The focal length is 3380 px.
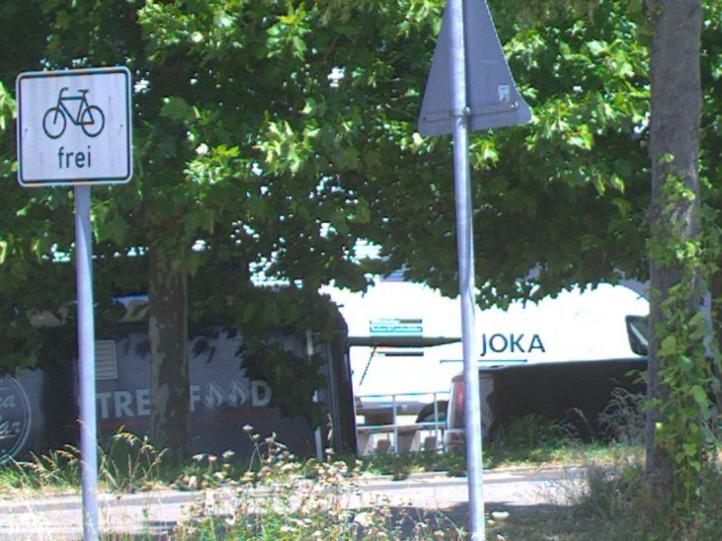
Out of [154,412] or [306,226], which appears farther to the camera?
[154,412]

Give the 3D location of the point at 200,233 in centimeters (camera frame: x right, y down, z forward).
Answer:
(-124, -28, 2619)

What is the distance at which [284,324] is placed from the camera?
3028 cm

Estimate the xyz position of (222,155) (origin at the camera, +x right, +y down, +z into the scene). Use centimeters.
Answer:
(-102, -84, 2506)

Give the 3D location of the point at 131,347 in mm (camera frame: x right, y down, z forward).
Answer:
(-2079, 687, 30800)

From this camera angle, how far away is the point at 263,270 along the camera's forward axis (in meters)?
30.8

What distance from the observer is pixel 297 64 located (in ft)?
88.1

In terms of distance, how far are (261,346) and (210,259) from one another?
5.02 meters

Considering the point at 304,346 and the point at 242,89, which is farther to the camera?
the point at 304,346

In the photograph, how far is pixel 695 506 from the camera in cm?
1693

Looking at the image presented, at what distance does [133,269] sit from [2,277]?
8.27 feet

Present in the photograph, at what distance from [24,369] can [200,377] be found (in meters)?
2.64

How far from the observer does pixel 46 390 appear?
100 feet

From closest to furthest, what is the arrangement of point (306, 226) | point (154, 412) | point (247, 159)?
point (247, 159) → point (306, 226) → point (154, 412)

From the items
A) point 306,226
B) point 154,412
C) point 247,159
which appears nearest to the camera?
point 247,159

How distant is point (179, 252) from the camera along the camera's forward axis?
31.1 m

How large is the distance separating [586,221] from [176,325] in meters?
4.08

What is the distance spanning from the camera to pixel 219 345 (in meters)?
28.4

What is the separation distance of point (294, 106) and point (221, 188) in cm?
153

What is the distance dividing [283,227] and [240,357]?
215 cm

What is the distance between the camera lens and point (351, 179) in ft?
87.7

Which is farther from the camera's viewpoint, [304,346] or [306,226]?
[304,346]

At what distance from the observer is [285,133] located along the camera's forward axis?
25024 mm
